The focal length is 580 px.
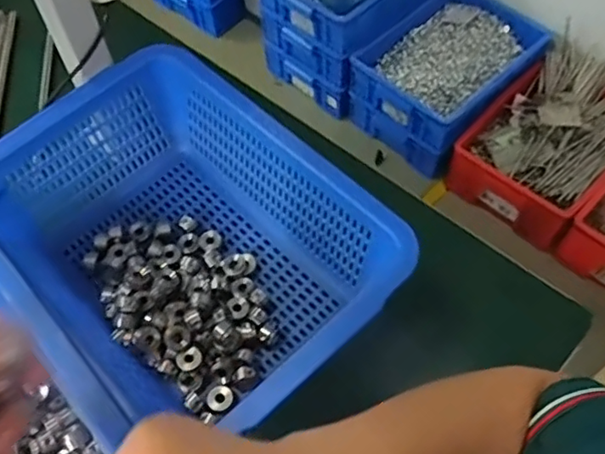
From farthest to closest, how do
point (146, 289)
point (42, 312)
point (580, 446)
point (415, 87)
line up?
point (415, 87)
point (146, 289)
point (42, 312)
point (580, 446)

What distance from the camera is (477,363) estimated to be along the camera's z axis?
528mm

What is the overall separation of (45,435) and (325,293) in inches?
9.46

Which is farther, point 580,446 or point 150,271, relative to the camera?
point 150,271

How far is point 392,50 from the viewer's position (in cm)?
164.5

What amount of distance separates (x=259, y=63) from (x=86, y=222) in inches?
58.73

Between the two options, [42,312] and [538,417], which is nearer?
[538,417]

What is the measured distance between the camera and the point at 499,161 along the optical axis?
57.73 inches

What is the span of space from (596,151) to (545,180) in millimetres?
168

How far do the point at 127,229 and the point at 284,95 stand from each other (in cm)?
133.2

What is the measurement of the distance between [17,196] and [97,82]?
118mm

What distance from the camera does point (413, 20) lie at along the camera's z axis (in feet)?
5.424

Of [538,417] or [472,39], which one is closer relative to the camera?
[538,417]

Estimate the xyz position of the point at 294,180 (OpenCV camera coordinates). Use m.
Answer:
(-0.007, -0.036, 0.470)

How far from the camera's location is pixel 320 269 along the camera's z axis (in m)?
0.494

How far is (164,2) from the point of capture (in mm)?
1963

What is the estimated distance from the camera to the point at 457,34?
1.677 meters

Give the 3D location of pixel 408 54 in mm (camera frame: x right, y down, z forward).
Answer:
(278, -448, 1597)

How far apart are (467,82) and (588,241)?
52.5 centimetres

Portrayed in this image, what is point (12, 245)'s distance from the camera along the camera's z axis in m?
0.448

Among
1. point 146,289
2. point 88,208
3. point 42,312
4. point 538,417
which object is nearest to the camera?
point 538,417

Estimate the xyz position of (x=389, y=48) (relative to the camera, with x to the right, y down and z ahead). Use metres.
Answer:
(0.237, -0.483, 1.658)

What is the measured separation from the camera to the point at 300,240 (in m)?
0.502
